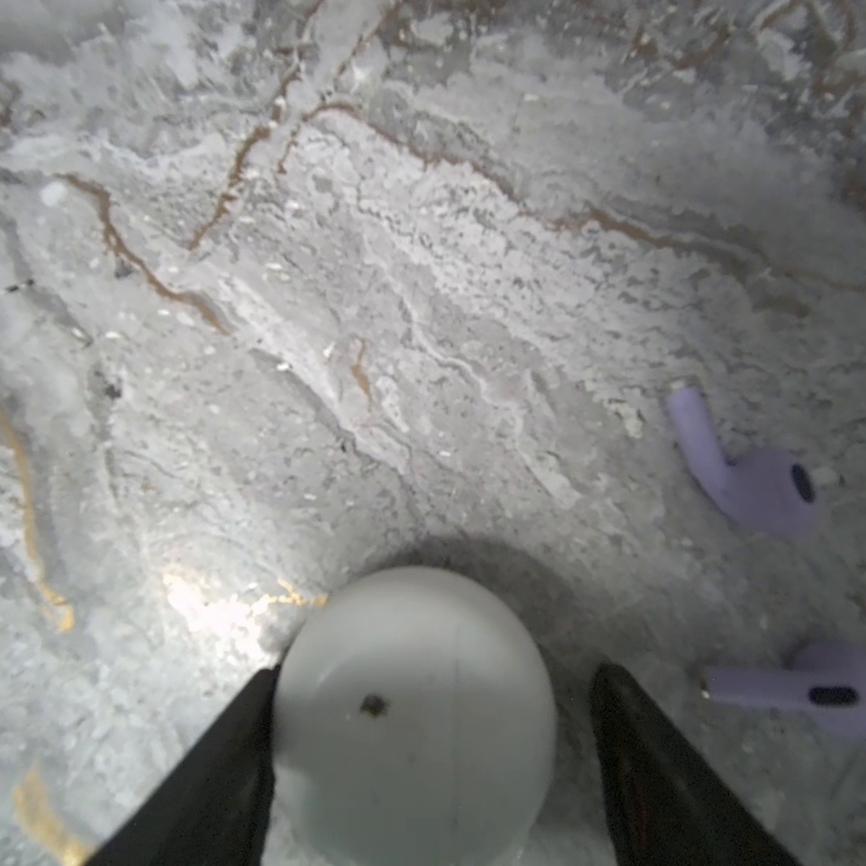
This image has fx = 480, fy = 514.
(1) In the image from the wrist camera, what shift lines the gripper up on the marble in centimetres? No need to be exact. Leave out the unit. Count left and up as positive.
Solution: 4, 6
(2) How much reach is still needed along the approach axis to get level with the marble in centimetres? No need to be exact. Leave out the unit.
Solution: 4
